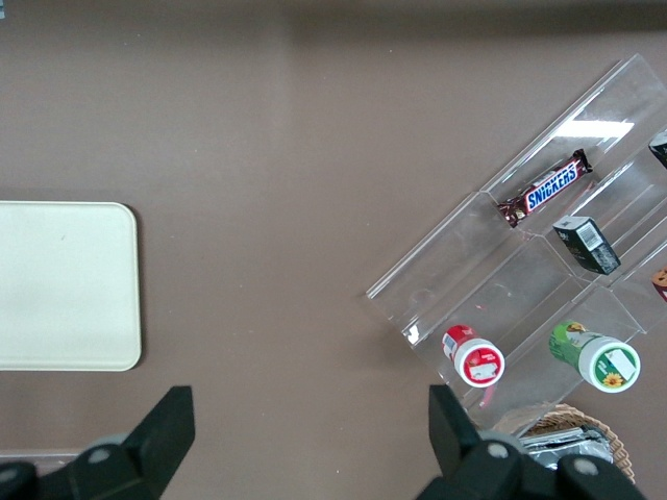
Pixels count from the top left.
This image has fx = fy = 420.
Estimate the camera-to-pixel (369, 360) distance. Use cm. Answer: 62.5
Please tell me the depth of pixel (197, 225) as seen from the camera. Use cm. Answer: 61.0
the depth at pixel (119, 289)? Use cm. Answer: 61.5
